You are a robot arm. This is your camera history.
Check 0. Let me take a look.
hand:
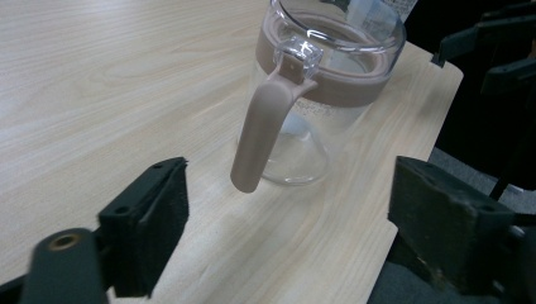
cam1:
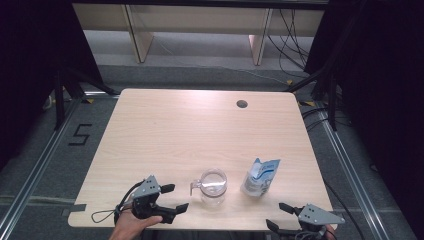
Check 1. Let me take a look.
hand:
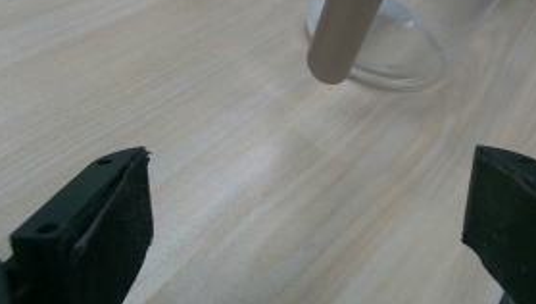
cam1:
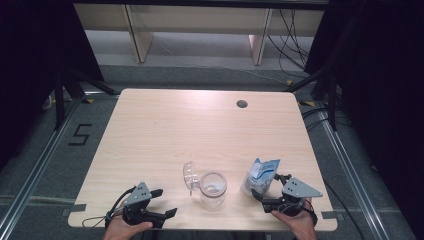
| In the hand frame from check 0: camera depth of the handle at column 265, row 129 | 13 centimetres |
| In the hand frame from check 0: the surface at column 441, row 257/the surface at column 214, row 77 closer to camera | The surface at column 441, row 257 |
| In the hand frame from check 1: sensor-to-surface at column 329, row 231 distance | 14 centimetres |
